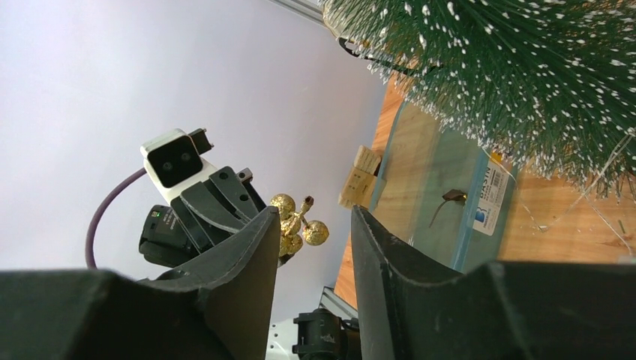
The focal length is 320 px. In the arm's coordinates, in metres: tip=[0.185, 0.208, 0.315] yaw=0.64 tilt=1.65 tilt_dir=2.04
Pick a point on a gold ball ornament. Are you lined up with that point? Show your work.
Gold ball ornament: at (314, 232)
Going straight down, the gripper lands: right of the picture
Gap right in the picture ≈ -0.018 m
Gap up in the picture ≈ 0.010 m
Picture right, in the arm's axes = (cos(yaw), sin(yaw)) = (cos(0.64), sin(0.64)) = (0.802, 0.597)
Picture up, in the arm's axes = (-sin(yaw), cos(yaw)) = (-0.597, 0.802)
Move = gap right × picture right + gap up × picture up = -0.018 × (0.802, 0.597) + 0.010 × (-0.597, 0.802) = (-0.020, -0.003) m
Target = tip + move = (0.185, 0.208) + (-0.020, -0.003) = (0.165, 0.205) m
Distance to move = √((-0.020)² + (-0.003)²) = 0.02022 m
Lined up (within 0.02 m)? 0.02022 ≥ 0.02, so no
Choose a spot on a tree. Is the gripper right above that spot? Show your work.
Tree: at (522, 64)
Going straight down, the gripper lands: right of the picture
Gap right in the picture ≈ 0.094 m (measured parallel to the ground, though from here the point appears left of the landing spot)
Gap up in the picture ≈ 0.017 m
Picture right, in the arm's axes = (cos(yaw), sin(yaw)) = (cos(0.64), sin(0.64)) = (0.802, 0.597)
Picture up, in the arm's axes = (-sin(yaw), cos(yaw)) = (-0.597, 0.802)
Move = gap right × picture right + gap up × picture up = 0.094 × (0.802, 0.597) + 0.017 × (-0.597, 0.802) = (0.065, 0.070) m
Target = tip + move = (0.185, 0.208) + (0.065, 0.070) = (0.250, 0.278) m
Distance to move = √(0.065² + 0.070²) = 0.096 m
Lined up (within 0.02 m)? 0.096 ≥ 0.02, so no
